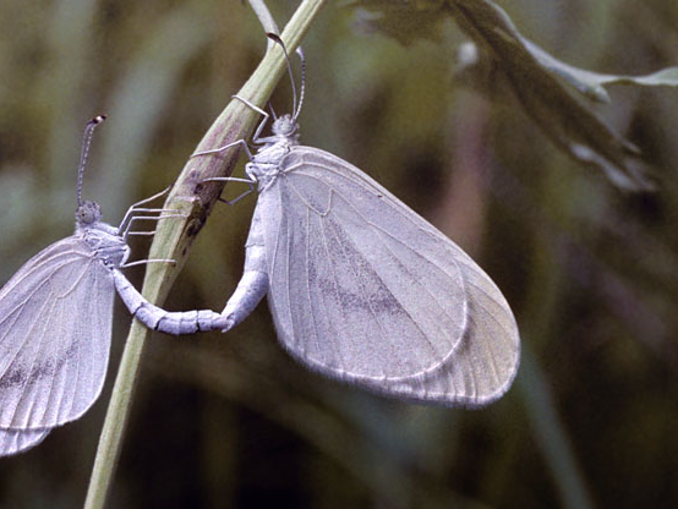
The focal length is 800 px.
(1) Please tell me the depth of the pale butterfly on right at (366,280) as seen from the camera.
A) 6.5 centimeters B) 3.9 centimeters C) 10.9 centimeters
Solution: A) 6.5 centimeters
